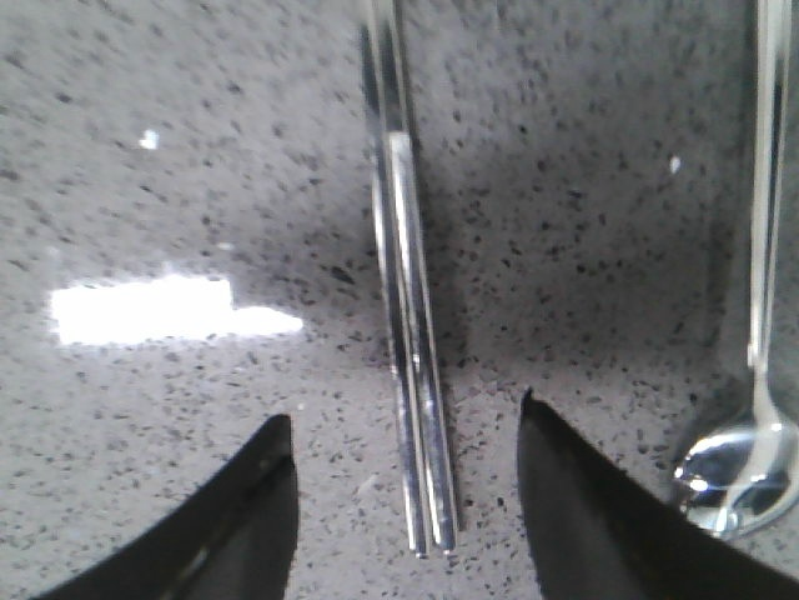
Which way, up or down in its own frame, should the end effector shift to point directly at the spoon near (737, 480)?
Move down.
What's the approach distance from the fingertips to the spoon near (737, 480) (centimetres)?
Around 4 centimetres forward.
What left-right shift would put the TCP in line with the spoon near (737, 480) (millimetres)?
89 millimetres to the right, approximately.
